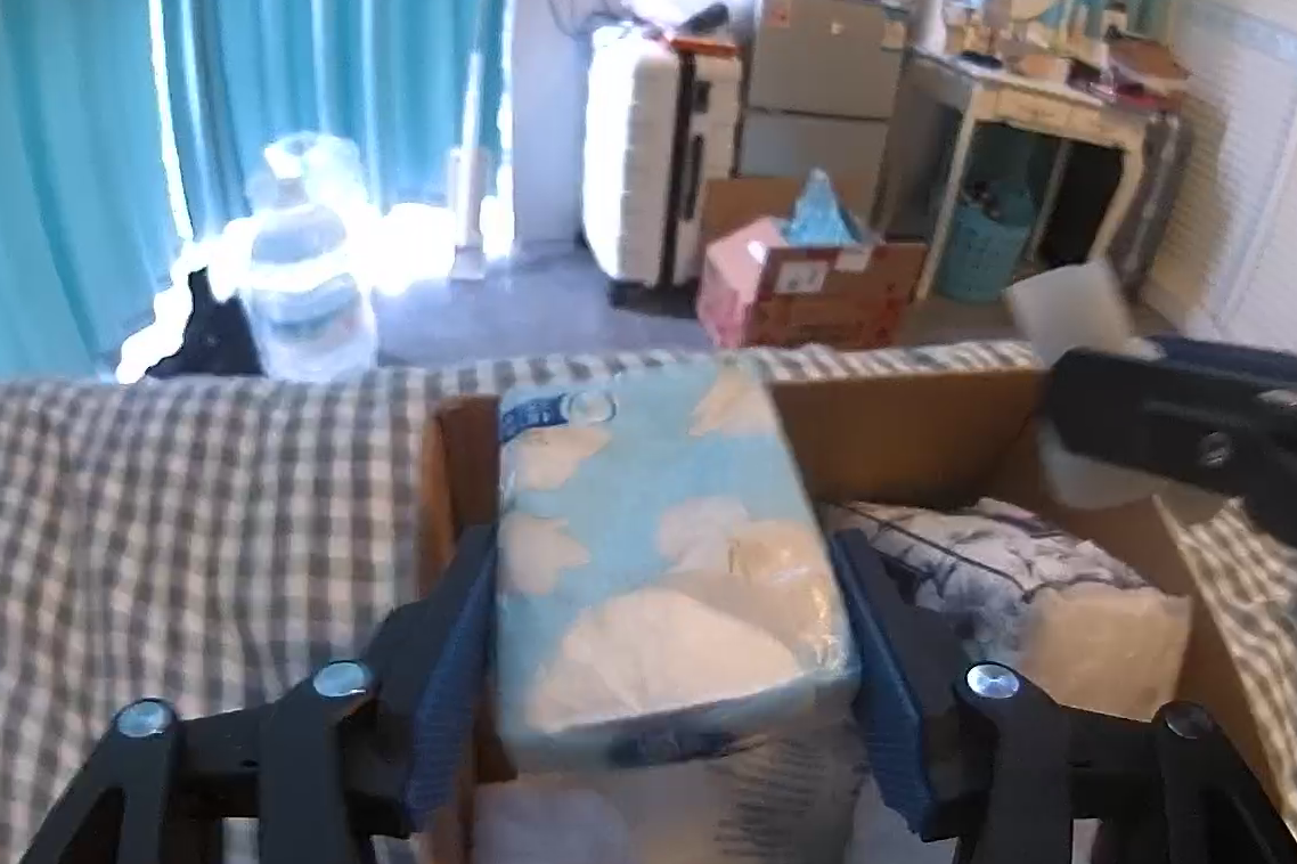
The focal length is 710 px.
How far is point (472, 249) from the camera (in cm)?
186.9
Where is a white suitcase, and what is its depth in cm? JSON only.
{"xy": [663, 107], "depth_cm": 146.9}
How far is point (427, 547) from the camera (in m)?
0.156
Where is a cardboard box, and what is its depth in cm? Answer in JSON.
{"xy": [765, 293], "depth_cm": 140.8}
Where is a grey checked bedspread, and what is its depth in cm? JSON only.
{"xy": [163, 549], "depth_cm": 24.9}
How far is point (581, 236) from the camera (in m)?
2.028
